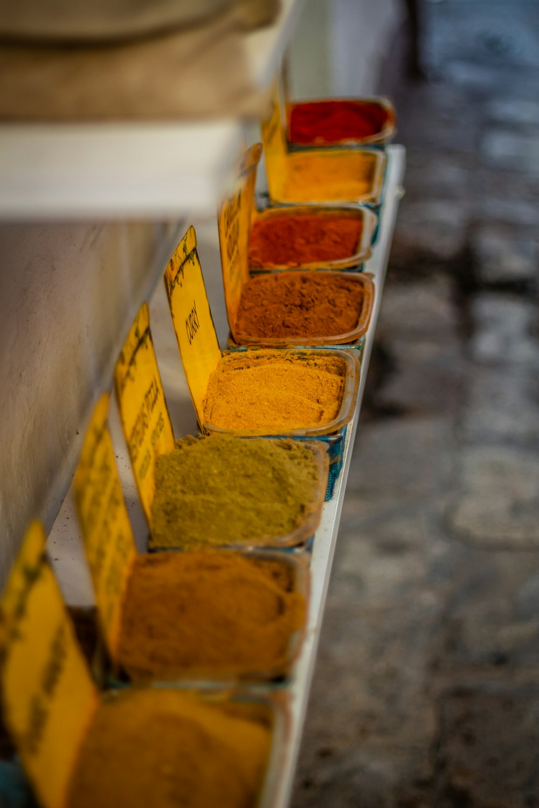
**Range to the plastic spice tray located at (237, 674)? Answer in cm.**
About 79.4 cm

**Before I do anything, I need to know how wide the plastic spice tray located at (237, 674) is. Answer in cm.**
About 13.6 cm

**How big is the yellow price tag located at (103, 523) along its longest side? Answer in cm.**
About 15.7 cm

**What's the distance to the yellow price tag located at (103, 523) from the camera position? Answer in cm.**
About 79.7 cm

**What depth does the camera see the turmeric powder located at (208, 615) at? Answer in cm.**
About 82.7 cm

